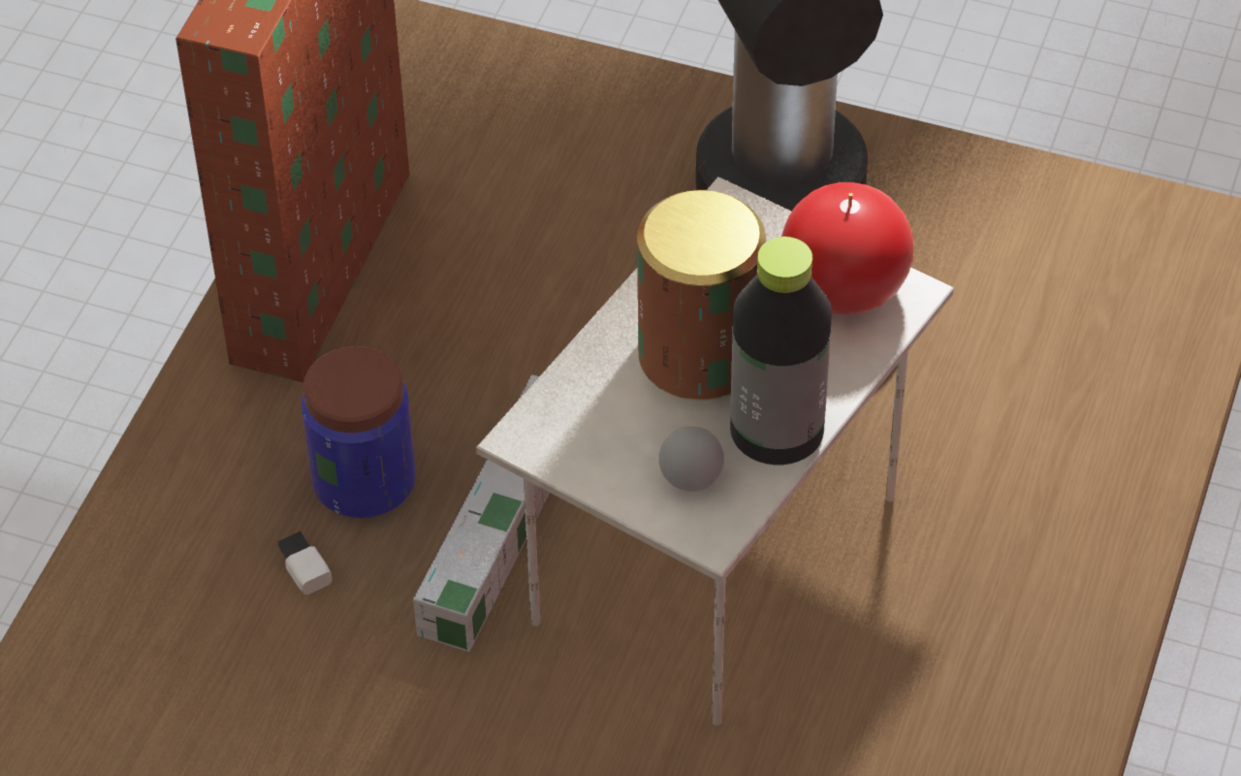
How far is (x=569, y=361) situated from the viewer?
1854 millimetres

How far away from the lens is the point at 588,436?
1817 mm

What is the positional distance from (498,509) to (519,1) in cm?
158.2

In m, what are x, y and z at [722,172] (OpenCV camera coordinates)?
(0.072, -0.152, 2.174)

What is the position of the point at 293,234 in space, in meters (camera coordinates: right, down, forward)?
(-0.213, -0.100, 2.005)

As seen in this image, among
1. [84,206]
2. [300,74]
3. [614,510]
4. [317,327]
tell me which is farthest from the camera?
[84,206]

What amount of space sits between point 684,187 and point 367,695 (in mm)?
482

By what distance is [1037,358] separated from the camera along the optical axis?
210.7cm

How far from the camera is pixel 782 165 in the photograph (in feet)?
7.043

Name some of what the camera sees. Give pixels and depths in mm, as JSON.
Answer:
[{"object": "box", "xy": [292, 161], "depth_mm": 1969}, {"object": "jar", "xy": [358, 432], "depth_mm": 1954}]

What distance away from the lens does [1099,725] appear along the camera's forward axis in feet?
6.281

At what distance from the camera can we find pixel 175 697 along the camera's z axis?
193.4 cm

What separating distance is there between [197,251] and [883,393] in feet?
4.297

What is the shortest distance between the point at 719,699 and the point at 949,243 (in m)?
0.439

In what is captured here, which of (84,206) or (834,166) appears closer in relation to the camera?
(834,166)

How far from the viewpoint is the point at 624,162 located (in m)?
2.230

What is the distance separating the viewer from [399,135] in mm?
2178

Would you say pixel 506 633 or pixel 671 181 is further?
pixel 671 181
